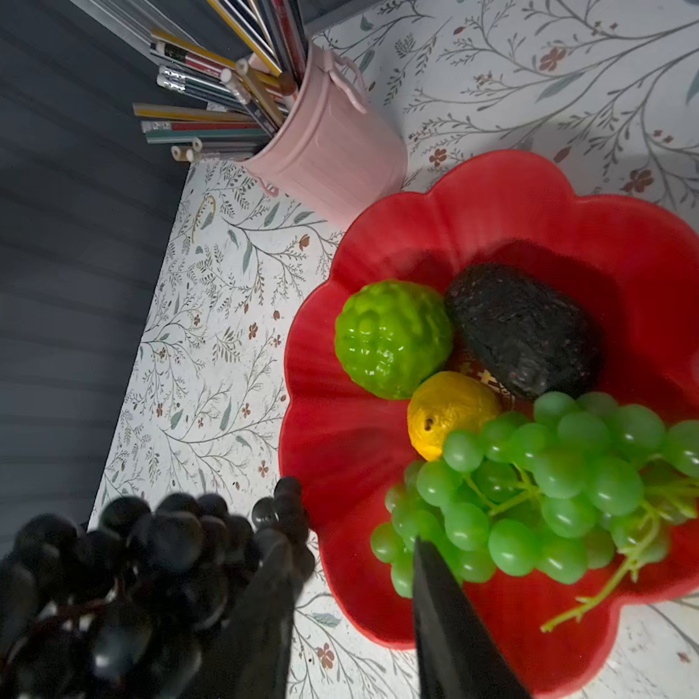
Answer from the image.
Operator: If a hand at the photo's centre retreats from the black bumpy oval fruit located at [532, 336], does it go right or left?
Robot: left
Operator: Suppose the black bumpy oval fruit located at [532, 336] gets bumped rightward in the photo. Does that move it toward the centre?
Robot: no
